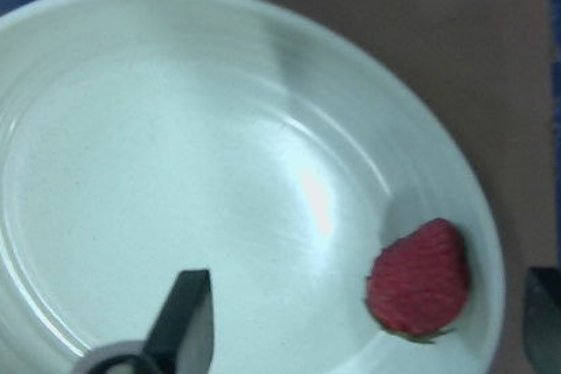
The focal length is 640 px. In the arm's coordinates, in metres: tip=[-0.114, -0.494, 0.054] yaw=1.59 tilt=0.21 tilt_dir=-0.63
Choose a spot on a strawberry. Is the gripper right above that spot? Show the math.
Strawberry: at (418, 280)
Where the gripper would land: (379, 209)
Offset right in the picture ≈ 0.013 m
Offset up in the picture ≈ -0.016 m
Picture right, in the arm's axes = (cos(yaw), sin(yaw)) = (cos(1.59), sin(1.59)) = (-0.019, 1.000)
Picture up, in the arm's axes = (-sin(yaw), cos(yaw)) = (-1.000, -0.019)
Move = offset right * picture right + offset up * picture up = 0.013 * (-0.019, 1.000) + (-0.016) * (-1.000, -0.019) = (0.016, 0.013) m
Target = tip + move = (-0.114, -0.494) + (0.016, 0.013) = (-0.098, -0.481) m
Distance to move = sqrt(0.016^2 + 0.013^2) = 0.021 m
Lined up (within 0.02 m)? 0.021 >= 0.02, so no
